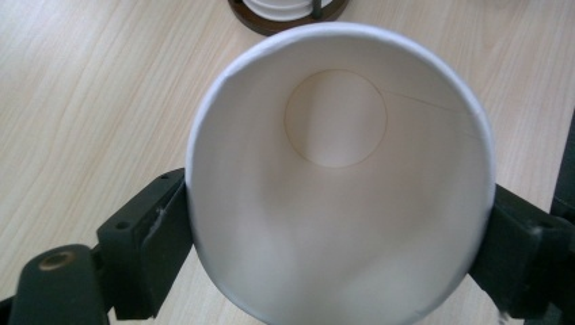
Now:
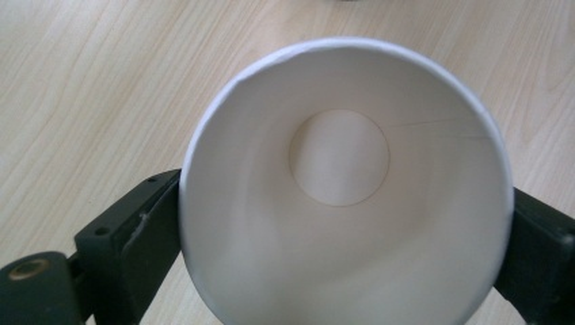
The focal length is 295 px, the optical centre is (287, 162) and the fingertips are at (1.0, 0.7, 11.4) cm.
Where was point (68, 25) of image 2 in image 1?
[60, 73]
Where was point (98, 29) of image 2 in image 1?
[86, 73]
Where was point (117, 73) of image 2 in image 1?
[108, 103]
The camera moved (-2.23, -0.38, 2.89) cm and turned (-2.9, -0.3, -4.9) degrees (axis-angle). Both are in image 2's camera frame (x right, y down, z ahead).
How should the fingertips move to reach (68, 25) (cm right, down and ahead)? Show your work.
In image 1: (60, 73)
Lens distortion: small
With the camera's turn undone = (60, 73) rotated by (2.9, 0.3, 4.9) degrees = (67, 37)
Disparity in y = 37 - 25 = 12 px
Pixels from centre = 37 - 162 = -125 px
Depth = (focal length * move down - pixels from centre * move ahead) / disparity = (295 * (-0.38) - (-125) * 2.89) / 12 = (-112.1 - (-361.25)) / 12 = 249.15 / 12 = 20.8 cm
Right of the camera ≈ -15.6 cm
Down from the camera ≈ -9.8 cm
From the fingertips = (right, down, depth) - fingertips = (-15.6, -9.8, 20.8) - (1.0, 0.7, 11.4) = (-16.6, -10.5, 9.4) cm
If I closed now, would that point be between the fingertips? no
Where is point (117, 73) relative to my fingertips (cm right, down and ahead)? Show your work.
In image 1: (108, 103)
Lens distortion: small
With the camera's turn undone = (108, 103) rotated by (2.9, 0.3, 4.9) degrees = (114, 72)
Disparity in x = 114 - 117 = -3 px, too small to triangulate
Depth ≈ 20.1 cm
Right of the camera = (x - centre x) * depth / focal length = (117 - 287) * 20.1 / 295 = -11.6 cm
Down from the camera = (y - centre y) * depth / focal length = (73 - 162) * 20.1 / 295 = -6.1 cm
From the fingertips = (right, down, depth) - fingertips = (-11.6, -6.1, 20.1) - (1.0, 0.7, 11.4) = (-12.6, -6.8, 8.7) cm
If I closed now, would that point be between the fingertips? no
